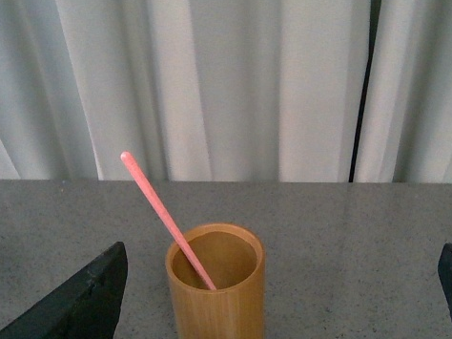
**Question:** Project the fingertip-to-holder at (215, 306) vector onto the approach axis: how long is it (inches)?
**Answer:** 4.6 inches

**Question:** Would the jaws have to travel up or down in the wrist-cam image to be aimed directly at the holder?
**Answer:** Down

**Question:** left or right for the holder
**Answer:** Left

